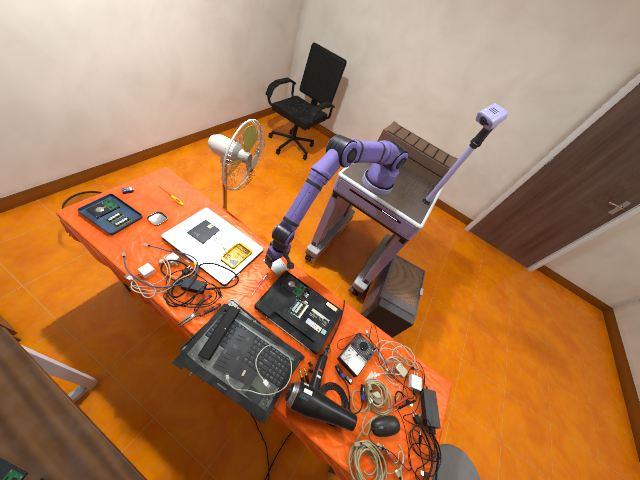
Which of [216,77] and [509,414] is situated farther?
[216,77]

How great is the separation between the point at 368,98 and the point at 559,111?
181.1cm

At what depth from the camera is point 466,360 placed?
2046 mm

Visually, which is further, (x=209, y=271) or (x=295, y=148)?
(x=295, y=148)

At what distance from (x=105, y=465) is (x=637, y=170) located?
12.185 feet

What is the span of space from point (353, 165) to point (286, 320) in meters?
1.017

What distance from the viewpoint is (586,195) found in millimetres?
2352

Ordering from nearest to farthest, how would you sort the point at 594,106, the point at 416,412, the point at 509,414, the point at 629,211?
the point at 416,412, the point at 509,414, the point at 594,106, the point at 629,211

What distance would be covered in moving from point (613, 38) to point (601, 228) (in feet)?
5.195

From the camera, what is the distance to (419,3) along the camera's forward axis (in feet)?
7.565

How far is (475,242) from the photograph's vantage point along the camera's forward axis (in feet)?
10.012

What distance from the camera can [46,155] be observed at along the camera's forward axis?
175.0 centimetres

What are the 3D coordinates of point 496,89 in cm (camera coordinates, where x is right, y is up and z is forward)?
(165.3, 141.0, 235.4)

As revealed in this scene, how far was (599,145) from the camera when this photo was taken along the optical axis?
2.125 meters

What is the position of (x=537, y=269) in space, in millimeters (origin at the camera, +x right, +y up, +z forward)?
(2647, -359, 3058)

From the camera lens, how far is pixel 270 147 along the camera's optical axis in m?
3.048

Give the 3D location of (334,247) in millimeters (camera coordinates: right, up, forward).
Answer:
(137, -71, 2377)

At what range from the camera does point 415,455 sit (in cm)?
90.3

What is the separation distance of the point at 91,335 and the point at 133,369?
328 millimetres

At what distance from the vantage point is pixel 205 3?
2.006m

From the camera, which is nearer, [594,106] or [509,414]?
[509,414]

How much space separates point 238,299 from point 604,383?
337.1 centimetres

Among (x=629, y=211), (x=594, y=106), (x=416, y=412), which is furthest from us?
(x=629, y=211)
